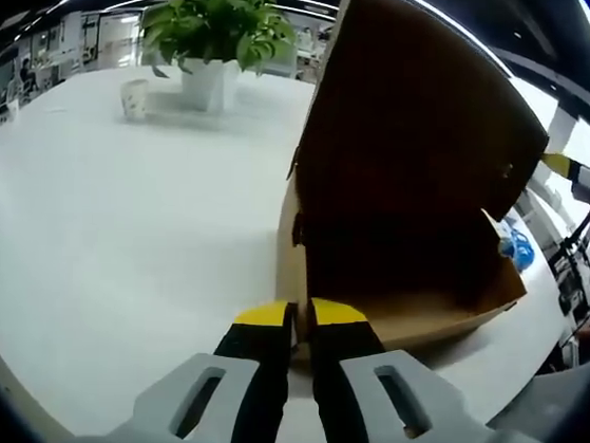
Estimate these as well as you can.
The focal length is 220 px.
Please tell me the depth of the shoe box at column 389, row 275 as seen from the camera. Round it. 23 cm
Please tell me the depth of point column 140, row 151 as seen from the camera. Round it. 30 cm
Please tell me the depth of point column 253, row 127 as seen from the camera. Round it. 43 cm
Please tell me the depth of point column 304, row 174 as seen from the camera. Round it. 20 cm
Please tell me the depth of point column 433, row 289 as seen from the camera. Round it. 23 cm
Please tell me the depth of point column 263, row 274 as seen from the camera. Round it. 22 cm
